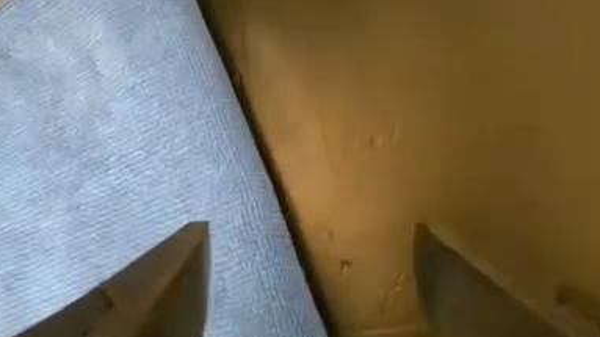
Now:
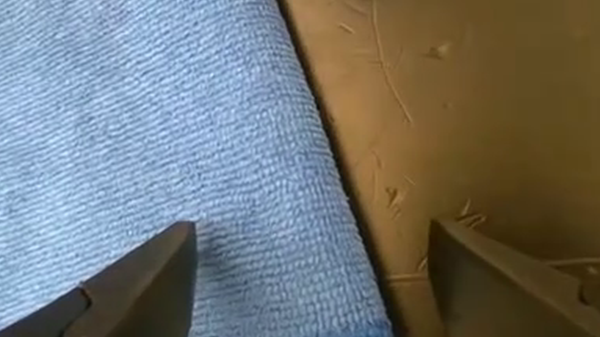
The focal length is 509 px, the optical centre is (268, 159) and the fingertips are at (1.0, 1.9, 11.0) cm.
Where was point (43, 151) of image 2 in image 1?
[36, 234]
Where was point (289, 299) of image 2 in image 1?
out of view
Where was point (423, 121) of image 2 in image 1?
[368, 204]
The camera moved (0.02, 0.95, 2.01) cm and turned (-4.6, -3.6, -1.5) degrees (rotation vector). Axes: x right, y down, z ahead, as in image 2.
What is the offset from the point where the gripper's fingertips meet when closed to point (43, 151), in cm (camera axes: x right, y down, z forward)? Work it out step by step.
Same point in image 1: (36, 234)
Lens distortion: small
Without the rotation = (36, 234) rotated by (4.6, 3.6, 1.5) degrees = (74, 186)
Shift in y = 186 − 151 = 35 px
Pixels from centre = 186 − 159 = 27 px
Depth = (focal length × move down − pixels from centre × move ahead) / shift = (509 × 0.95 − 27 × 2.01) / 35 = (483.55 − 54.27) / 35 = 429.28 / 35 = 12.3 cm
Right of the camera = (x − centre x) × depth / focal length = (43 − 268) × 12.3 / 509 = -5.4 cm
Down from the camera = (y − centre y) × depth / focal length = (151 − 159) × 12.3 / 509 = -0.2 cm
Offset = (right, down, depth) − fingertips = (-5.4, -0.2, 12.3) − (1.0, 1.9, 11.0) = (-6.4, -2.1, 1.3) cm
Would closing now pinch that exact spot? no
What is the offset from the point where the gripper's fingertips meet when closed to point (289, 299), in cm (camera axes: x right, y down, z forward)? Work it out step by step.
Same point in image 1: out of view, so can't triangulate
Depth by eye ≈ 10.4 cm
Right of the camera = (x − centre x) × depth / focal length = (289 − 268) × 10.4 / 509 = 0.4 cm
Down from the camera = (y − centre y) × depth / focal length = (299 − 159) × 10.4 / 509 = 2.9 cm
Offset = (right, down, depth) − fingertips = (0.4, 2.9, 10.4) − (1.0, 1.9, 11.0) = (-0.6, 1.0, -0.6) cm
Would closing now pinch that exact spot? yes
